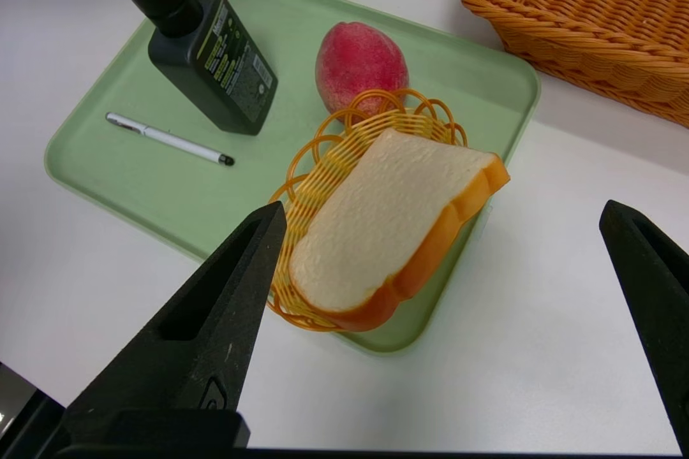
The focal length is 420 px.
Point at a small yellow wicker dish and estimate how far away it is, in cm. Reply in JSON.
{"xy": [307, 189], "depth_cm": 29.5}
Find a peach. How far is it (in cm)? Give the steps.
Pixel: (361, 61)
Endpoints: (316, 74), (397, 46)
Size in the image = sqrt((397 - 316)^2 + (74 - 46)^2) = 86 px
Real size: about 6.4 cm
Depth = focal length * real size / size in the image = 420 * 6.4 / 86 = 31.3 cm
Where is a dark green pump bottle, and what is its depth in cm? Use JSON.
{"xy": [202, 50], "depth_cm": 27.6}
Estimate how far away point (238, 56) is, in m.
0.311
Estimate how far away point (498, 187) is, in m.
0.243
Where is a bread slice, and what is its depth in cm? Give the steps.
Pixel: (420, 182)
Endpoints: (318, 312), (453, 145)
Size in the image = sqrt((453 - 318)^2 + (312 - 145)^2) = 215 px
Real size: about 12.8 cm
Depth = focal length * real size / size in the image = 420 * 12.8 / 215 = 25.0 cm
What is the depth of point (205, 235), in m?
0.339
